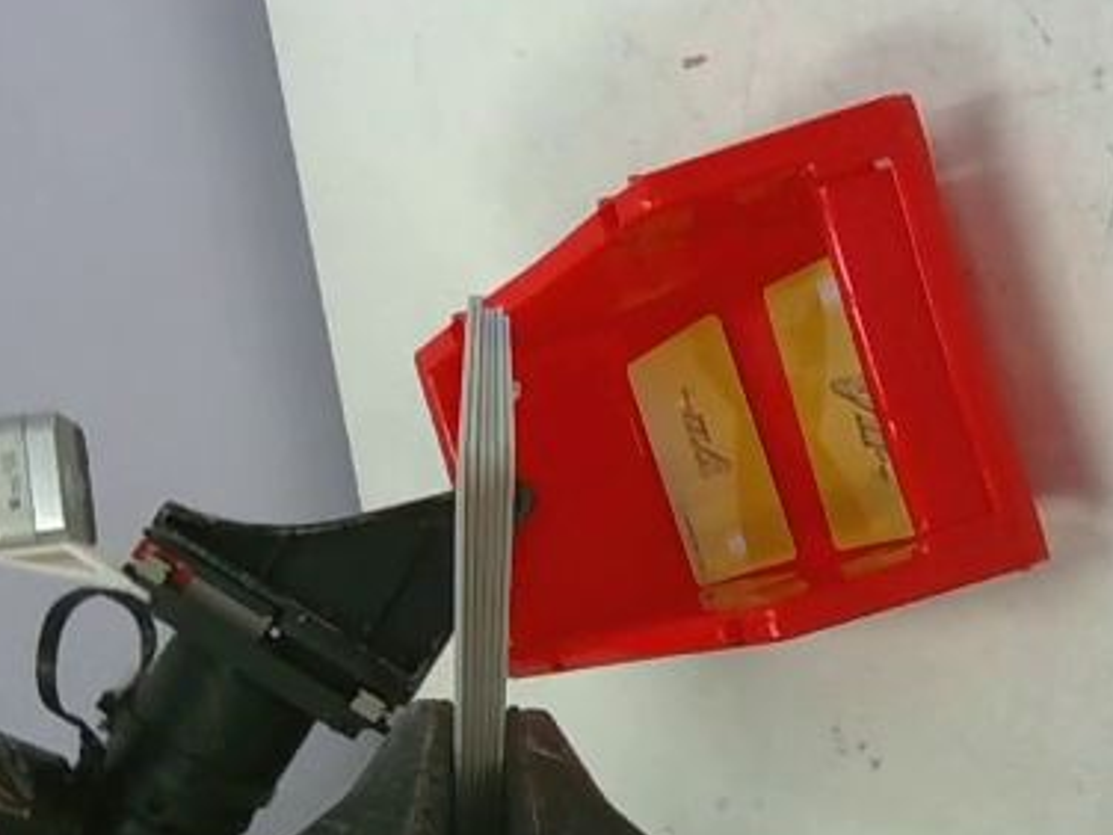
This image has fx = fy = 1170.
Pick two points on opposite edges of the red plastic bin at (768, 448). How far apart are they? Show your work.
Actual size ≈ 11.8 cm
Edges: (651, 176), (788, 636)
Size in pixels = √((788 - 651)² + (636 - 176)²) = 480 px
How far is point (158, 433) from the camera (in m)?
0.752
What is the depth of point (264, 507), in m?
0.794
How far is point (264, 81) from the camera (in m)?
0.747
